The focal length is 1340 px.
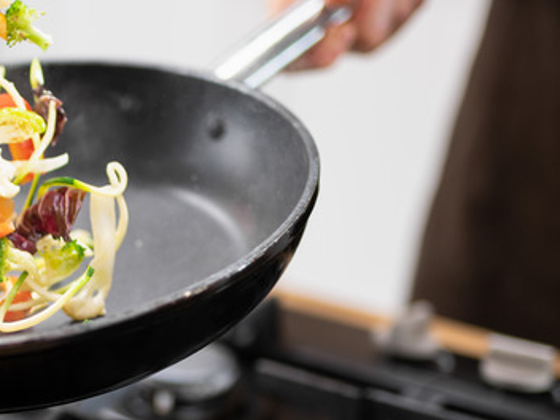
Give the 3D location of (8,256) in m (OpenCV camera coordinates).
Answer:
(-0.15, 0.03, 0.72)

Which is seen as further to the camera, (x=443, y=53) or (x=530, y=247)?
(x=443, y=53)

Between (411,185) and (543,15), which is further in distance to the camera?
(411,185)

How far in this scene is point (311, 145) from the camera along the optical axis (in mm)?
746

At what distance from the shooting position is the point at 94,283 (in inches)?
29.3

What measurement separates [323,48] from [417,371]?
27cm

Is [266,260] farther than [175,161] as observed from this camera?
No

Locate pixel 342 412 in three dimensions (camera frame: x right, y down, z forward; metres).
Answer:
(0.04, 0.14, 0.94)

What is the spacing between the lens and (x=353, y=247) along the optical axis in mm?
2594

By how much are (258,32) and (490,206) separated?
643 mm

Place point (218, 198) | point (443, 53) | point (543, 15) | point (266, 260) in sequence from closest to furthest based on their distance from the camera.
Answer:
point (266, 260) < point (218, 198) < point (543, 15) < point (443, 53)

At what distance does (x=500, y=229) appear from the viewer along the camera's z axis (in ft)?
4.93

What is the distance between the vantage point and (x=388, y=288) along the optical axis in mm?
2588

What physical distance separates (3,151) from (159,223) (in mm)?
114

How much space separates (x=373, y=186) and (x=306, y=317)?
1352mm

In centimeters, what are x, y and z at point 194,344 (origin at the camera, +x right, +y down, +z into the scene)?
(-4, 7, 67)

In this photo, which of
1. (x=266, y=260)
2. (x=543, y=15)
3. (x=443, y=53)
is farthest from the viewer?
(x=443, y=53)

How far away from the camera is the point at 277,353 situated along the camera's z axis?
3.49ft

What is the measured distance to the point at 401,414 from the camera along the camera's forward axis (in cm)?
93

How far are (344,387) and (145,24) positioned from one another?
5.53 ft

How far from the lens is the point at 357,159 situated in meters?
2.47

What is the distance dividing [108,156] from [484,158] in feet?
2.30

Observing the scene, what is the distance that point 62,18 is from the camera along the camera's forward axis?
2632 mm
